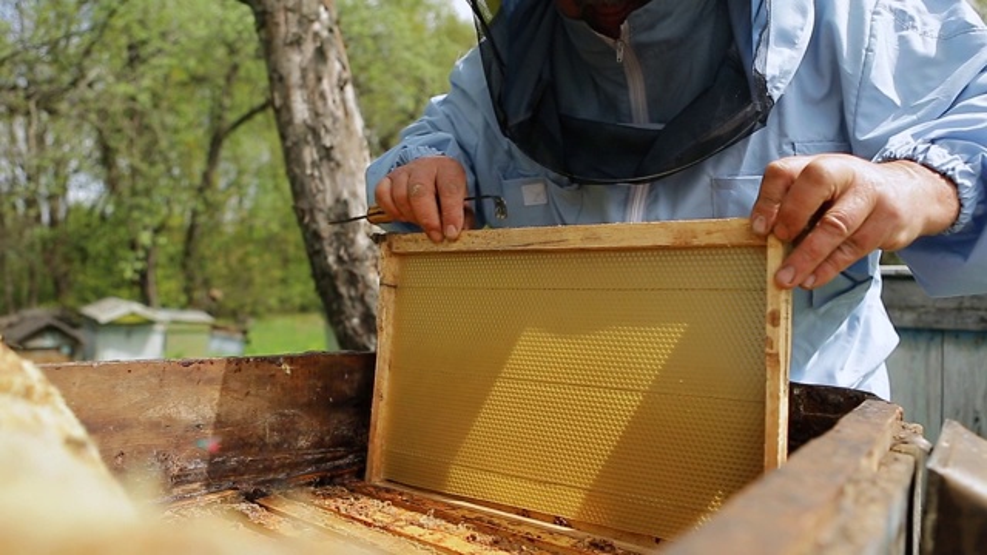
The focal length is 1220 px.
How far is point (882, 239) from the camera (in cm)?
97.4
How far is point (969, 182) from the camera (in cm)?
102.1
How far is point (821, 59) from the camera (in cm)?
117.5
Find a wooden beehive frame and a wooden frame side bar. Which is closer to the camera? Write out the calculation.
Wooden beehive frame: at (592, 244), depth ≈ 108.3 cm
Wooden frame side bar: at (383, 363), depth ≈ 124.4 cm
Depths: 108.3 < 124.4
Closer: wooden beehive frame
